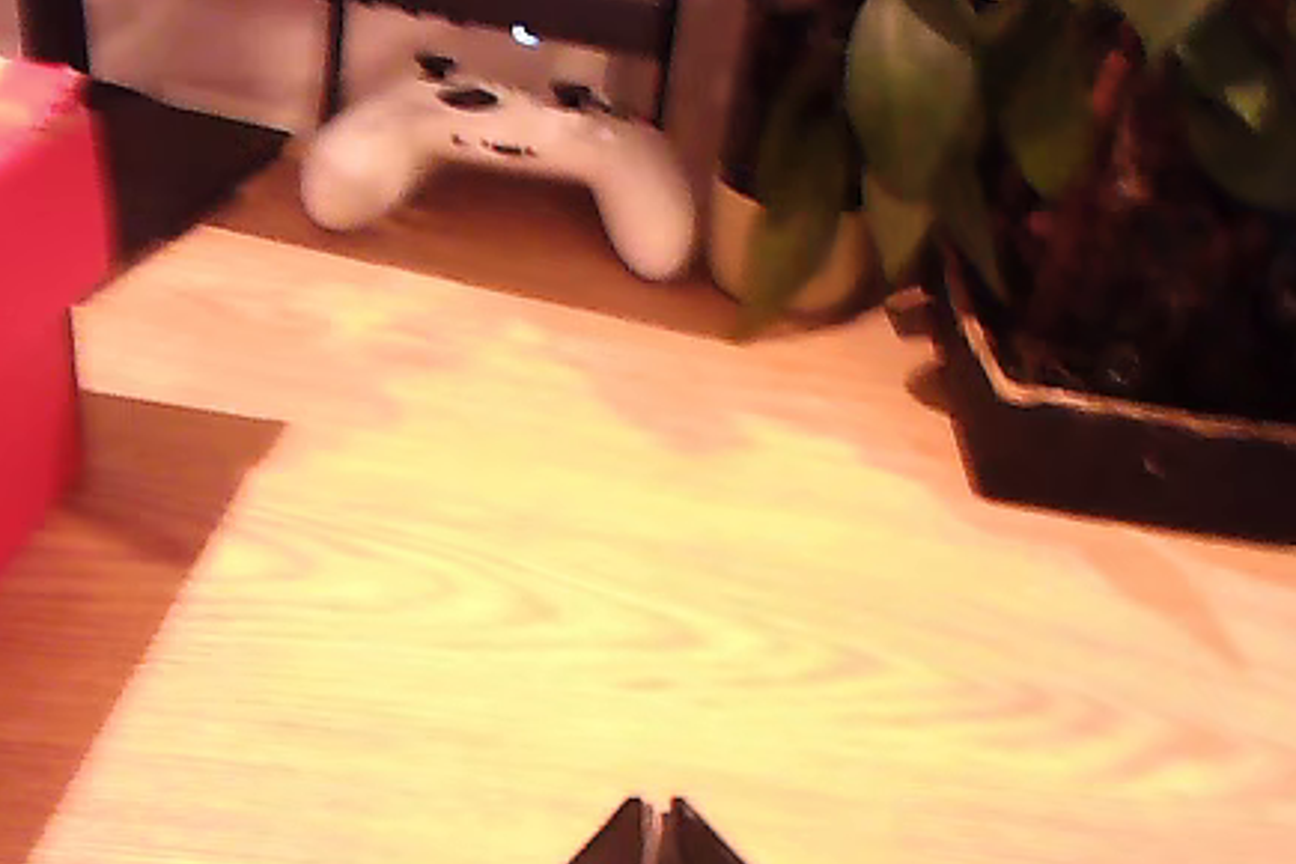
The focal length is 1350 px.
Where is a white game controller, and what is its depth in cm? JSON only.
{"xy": [442, 114], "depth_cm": 55.4}
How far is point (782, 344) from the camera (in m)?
0.52
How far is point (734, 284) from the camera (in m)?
0.54
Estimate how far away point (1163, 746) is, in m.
0.35
